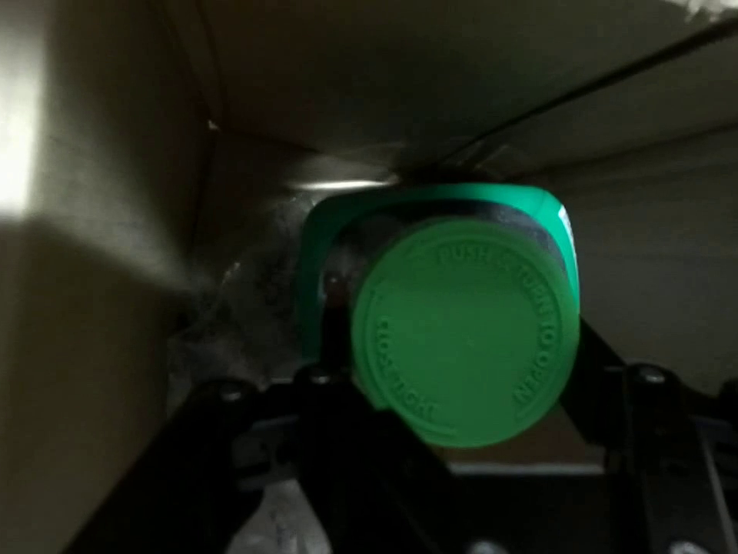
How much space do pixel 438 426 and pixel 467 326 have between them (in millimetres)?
26

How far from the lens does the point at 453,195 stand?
16.8 cm

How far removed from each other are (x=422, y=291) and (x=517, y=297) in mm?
23

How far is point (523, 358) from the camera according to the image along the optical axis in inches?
5.57

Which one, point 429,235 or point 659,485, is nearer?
point 659,485

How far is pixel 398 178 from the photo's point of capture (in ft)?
0.931

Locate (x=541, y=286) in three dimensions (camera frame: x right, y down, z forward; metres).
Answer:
(0.042, 0.002, 0.139)

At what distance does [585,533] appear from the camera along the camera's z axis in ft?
0.277

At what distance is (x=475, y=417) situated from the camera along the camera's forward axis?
143 millimetres

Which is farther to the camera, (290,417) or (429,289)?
(429,289)

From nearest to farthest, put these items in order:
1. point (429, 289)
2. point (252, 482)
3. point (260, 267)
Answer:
point (252, 482), point (429, 289), point (260, 267)

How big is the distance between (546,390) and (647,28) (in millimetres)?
83

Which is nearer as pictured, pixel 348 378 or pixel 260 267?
pixel 348 378

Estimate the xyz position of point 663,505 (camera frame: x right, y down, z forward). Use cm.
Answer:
(4.0, 3.1, 8.0)

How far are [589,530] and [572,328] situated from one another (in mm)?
65

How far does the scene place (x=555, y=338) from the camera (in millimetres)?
141

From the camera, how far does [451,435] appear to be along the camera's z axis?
14.3cm

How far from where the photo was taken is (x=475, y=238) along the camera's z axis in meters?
0.137

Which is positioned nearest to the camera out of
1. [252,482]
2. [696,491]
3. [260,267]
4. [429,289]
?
[696,491]

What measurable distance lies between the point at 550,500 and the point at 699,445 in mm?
28

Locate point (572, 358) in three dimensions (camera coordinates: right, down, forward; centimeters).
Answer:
(5.1, 2.0, 14.5)

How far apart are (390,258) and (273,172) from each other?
14.4 cm

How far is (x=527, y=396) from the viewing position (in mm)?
142
